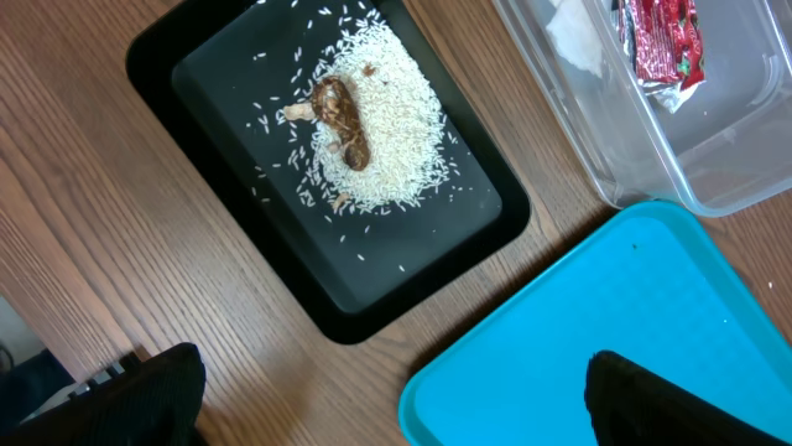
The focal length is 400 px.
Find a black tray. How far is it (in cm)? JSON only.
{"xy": [199, 79], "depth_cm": 31.3}
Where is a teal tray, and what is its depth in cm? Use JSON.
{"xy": [645, 296], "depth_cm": 34.8}
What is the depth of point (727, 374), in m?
0.361
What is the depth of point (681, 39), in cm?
27.2
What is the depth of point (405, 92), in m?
0.316
